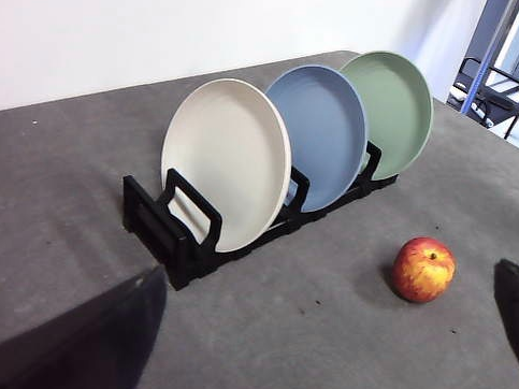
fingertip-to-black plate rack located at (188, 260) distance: 445 millimeters.
